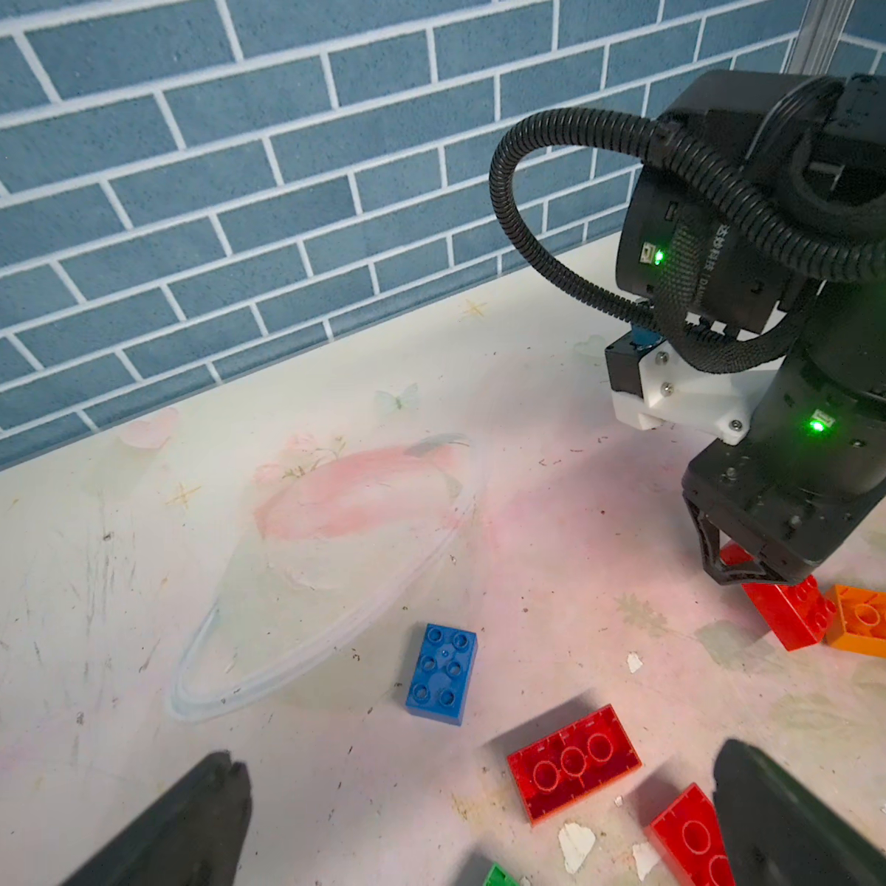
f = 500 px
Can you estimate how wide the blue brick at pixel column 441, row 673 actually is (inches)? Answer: 1.3 in
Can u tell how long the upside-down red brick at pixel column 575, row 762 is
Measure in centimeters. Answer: 6.4 cm
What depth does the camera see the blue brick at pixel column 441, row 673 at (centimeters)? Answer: 29.2 cm
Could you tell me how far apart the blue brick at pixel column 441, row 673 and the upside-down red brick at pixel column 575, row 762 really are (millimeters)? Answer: 85 mm
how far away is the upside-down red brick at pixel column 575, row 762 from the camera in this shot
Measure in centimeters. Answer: 26.4 cm
